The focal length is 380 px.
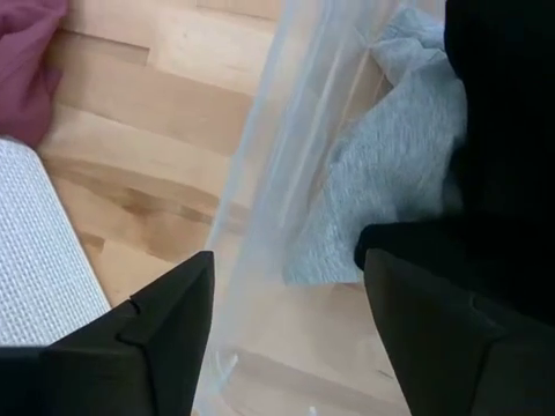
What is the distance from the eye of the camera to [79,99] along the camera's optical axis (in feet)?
0.916

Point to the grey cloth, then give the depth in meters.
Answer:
[392, 173], 0.181 meters

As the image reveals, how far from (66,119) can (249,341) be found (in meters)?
0.218

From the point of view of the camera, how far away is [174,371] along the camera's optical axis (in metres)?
0.071

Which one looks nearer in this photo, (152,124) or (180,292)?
(180,292)

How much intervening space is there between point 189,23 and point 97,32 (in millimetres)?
71

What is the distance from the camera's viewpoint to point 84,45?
276 millimetres

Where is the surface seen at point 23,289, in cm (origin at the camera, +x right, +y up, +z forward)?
(-15.2, -4.9, 21.9)

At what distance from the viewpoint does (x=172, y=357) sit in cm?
7.0

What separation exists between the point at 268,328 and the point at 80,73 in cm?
23.8

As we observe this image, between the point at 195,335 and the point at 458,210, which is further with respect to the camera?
the point at 458,210

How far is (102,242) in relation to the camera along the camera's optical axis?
28.7cm

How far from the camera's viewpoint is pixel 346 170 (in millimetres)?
189

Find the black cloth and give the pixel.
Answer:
(542, 138)

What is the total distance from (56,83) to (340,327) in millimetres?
277

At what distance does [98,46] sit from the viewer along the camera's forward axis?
0.901 feet

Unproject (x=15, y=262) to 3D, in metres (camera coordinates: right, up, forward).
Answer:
(-0.159, -0.033, 0.220)

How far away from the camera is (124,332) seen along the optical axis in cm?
6.1

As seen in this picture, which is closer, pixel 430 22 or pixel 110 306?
pixel 430 22
